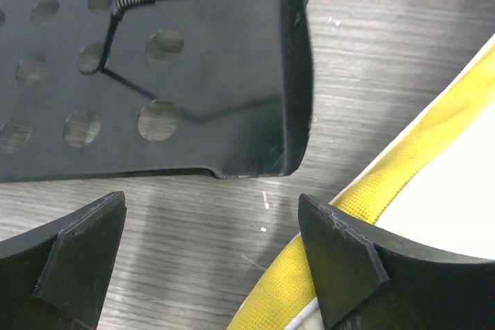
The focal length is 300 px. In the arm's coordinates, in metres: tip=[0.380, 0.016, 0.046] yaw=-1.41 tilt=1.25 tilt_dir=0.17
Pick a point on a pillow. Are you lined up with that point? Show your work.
Pillow: pixel (461, 179)
Going straight down, the gripper lands at: (213, 214)
Gap right in the image ~ 0.140 m
Gap up in the image ~ 0.017 m
Image right, in the arm's axes = (cos(yaw), sin(yaw)) = (cos(-1.41), sin(-1.41)) = (0.160, -0.987)
Image up, in the arm's axes = (-sin(yaw), cos(yaw)) = (0.987, 0.160)
Move = gap right * image right + gap up * image up = 0.140 * (0.160, -0.987) + 0.017 * (0.987, 0.160) = (0.039, -0.135) m
New position = tip + move = (0.380, 0.016) + (0.039, -0.135) = (0.419, -0.119) m
Length of the move = sqrt(0.039**2 + (-0.135)**2) = 0.141 m
Lined up (within 0.02 m)? 0.141 >= 0.02, so no
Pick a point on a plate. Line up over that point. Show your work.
Plate: pixel (131, 89)
Going straight down, the gripper lands at: (213, 214)
Gap right in the image ~ -0.042 m
Gap up in the image ~ 0.059 m
Image right, in the arm's axes = (cos(yaw), sin(yaw)) = (cos(-1.41), sin(-1.41)) = (0.160, -0.987)
Image up, in the arm's axes = (-sin(yaw), cos(yaw)) = (0.987, 0.160)
Move = gap right * image right + gap up * image up = -0.042 * (0.160, -0.987) + 0.059 * (0.987, 0.160) = (0.052, 0.051) m
New position = tip + move = (0.380, 0.016) + (0.052, 0.051) = (0.432, 0.067) m
Length of the move = sqrt(0.052**2 + 0.051**2) = 0.073 m
Lined up before moving (within 0.02 m)? 0.073 >= 0.02, so no
